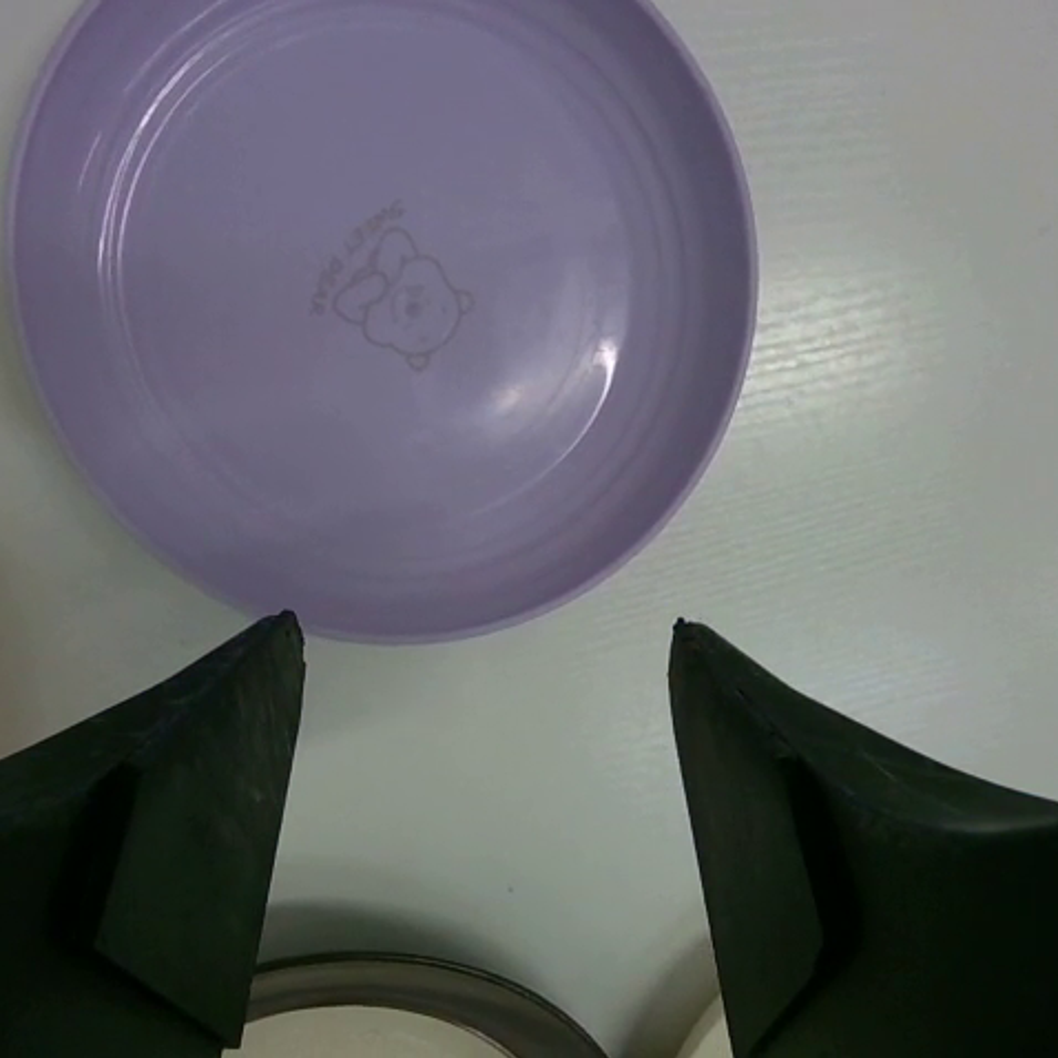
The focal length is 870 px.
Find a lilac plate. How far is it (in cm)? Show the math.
Pixel: (386, 277)
Edges: (21, 320), (751, 320)
Size in the image = 751 − 21 = 730 px
Real size ≈ 19.8 cm
Depth = focal length × real size / size in the image = 870 × 19.8 / 730 = 23.6 cm
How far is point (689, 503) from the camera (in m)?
0.282
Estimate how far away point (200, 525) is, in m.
0.252
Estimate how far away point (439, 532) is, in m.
0.268
